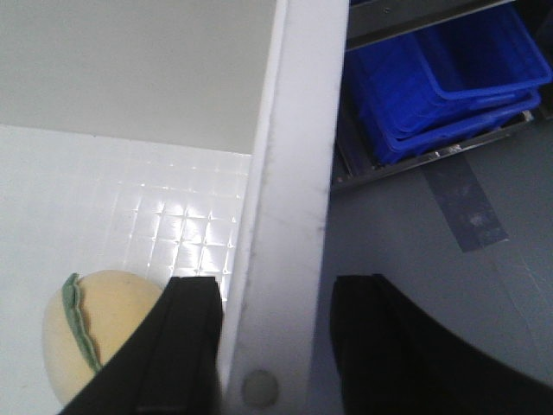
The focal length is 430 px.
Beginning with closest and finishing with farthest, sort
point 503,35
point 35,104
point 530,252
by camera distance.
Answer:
point 35,104, point 503,35, point 530,252

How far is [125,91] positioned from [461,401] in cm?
26.9

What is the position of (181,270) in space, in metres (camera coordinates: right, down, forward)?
(-0.069, 0.057, 0.313)

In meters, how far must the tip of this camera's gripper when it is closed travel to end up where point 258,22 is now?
0.152

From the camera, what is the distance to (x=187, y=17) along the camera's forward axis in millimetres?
213

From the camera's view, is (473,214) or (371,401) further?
(473,214)

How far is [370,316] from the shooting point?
0.276 feet

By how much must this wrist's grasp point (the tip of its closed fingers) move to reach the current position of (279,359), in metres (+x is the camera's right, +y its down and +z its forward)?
(0.000, 0.001, -0.039)

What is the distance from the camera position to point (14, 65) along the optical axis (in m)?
0.268

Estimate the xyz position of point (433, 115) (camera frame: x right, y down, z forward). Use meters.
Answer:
(0.308, -0.152, 0.846)

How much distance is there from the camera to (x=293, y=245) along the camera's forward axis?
0.303 feet

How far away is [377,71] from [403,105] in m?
0.112

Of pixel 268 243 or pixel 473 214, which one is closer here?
pixel 268 243

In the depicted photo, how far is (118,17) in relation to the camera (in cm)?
20.5

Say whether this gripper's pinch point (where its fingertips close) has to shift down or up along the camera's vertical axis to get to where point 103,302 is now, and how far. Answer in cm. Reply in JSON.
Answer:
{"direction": "down", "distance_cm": 3.7}

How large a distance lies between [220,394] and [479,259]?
1.230 m

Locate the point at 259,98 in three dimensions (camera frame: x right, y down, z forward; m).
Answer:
(-0.011, -0.062, 0.281)

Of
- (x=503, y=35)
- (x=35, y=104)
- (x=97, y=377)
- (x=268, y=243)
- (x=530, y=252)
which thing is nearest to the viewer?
(x=97, y=377)

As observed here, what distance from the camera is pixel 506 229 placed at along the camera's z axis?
3.911ft

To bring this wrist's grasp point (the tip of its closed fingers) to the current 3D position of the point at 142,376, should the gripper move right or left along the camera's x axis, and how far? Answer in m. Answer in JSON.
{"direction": "left", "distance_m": 0.021}

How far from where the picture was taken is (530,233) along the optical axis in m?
1.187

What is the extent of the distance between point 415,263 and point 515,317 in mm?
282

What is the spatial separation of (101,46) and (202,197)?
0.132 m

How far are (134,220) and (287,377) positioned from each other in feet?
0.883

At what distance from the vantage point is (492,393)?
0.062 metres

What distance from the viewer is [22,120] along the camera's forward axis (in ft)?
1.122

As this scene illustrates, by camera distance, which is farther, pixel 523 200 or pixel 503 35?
pixel 523 200
